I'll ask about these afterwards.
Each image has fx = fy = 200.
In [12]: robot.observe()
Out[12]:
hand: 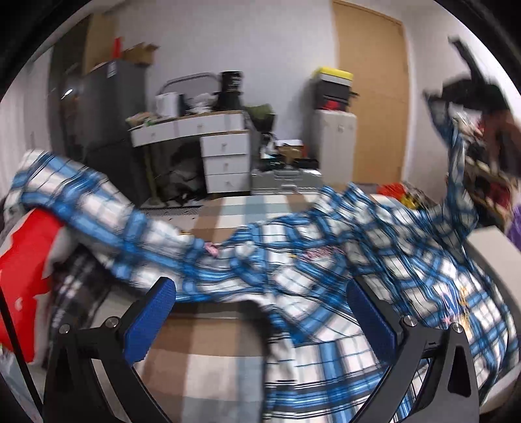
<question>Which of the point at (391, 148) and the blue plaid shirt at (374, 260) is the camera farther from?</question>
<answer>the point at (391, 148)</answer>
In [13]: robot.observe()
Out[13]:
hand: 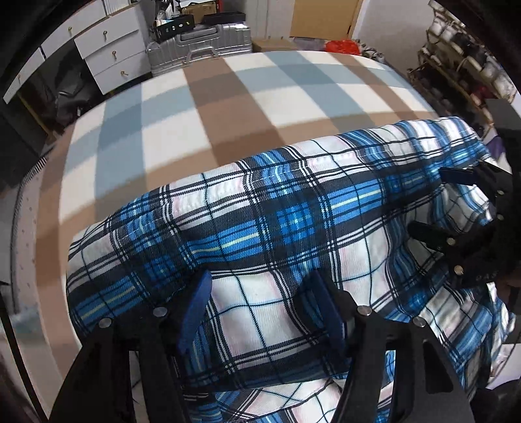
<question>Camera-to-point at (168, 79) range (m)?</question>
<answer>~0.190 m</answer>
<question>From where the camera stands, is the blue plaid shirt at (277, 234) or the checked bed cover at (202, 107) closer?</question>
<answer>the blue plaid shirt</answer>
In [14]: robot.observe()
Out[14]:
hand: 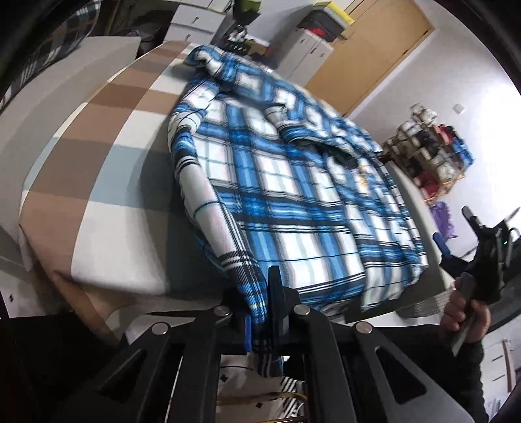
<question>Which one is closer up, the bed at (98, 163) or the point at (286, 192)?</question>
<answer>the bed at (98, 163)</answer>
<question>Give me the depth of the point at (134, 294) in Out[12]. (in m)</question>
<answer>~0.230 m</answer>
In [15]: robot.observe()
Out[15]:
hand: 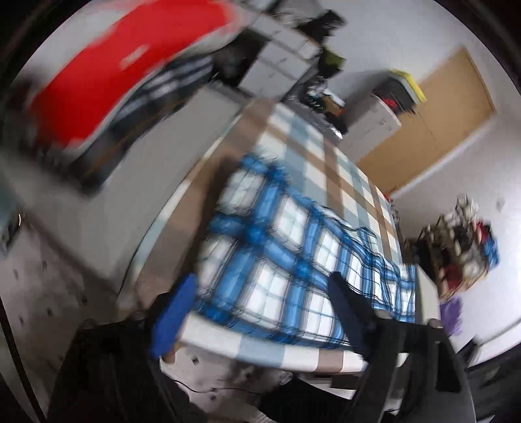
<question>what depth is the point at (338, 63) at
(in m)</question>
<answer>~1.004 m</answer>
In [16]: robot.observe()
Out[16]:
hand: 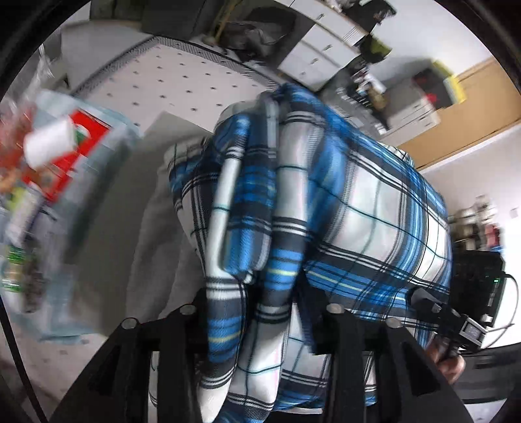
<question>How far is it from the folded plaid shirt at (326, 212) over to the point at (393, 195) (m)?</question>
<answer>~0.056 m</answer>
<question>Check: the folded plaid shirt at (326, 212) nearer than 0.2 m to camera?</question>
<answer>yes</answer>
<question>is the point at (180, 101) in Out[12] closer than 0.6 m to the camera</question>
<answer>no</answer>
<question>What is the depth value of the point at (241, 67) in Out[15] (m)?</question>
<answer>~1.171 m</answer>
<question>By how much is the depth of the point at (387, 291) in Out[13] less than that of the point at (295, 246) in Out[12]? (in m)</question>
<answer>0.268 m</answer>
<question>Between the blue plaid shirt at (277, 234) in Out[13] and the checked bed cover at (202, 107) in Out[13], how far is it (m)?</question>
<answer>~0.153 m</answer>
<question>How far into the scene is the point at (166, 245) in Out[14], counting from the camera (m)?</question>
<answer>~0.129 m</answer>
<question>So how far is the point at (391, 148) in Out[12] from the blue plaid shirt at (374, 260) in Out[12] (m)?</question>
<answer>~2.042 m</answer>
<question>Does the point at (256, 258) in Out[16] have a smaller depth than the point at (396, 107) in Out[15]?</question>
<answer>yes</answer>
